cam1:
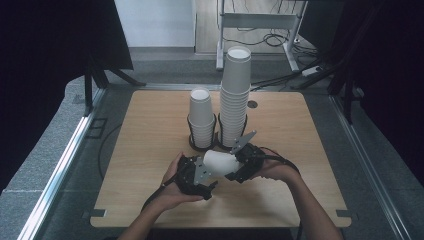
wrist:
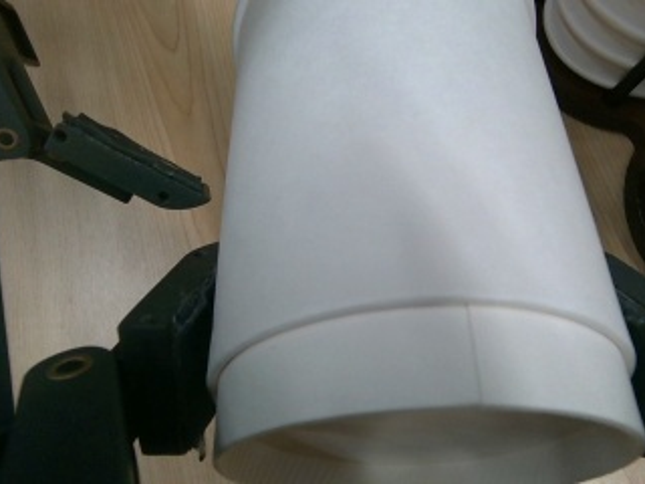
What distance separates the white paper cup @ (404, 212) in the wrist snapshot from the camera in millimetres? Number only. 56
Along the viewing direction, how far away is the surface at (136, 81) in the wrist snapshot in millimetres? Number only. 229
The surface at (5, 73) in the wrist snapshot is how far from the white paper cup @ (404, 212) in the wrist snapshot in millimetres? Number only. 101
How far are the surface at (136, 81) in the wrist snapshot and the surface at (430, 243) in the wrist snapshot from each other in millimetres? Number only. 221
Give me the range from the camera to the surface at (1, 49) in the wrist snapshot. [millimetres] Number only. 104
